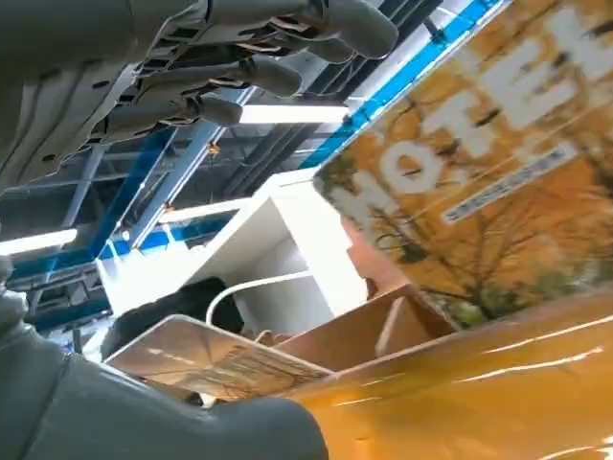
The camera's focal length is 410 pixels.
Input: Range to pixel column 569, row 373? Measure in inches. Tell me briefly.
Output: Depth: 2.7 in.
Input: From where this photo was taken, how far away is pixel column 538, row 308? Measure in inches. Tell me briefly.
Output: Estimated at 2.9 in.
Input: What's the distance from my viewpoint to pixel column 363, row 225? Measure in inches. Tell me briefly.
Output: 3.1 in.
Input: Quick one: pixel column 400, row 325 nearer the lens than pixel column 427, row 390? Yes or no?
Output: No.
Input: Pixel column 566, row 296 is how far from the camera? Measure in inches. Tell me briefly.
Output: Roughly 2.8 in from the viewpoint.
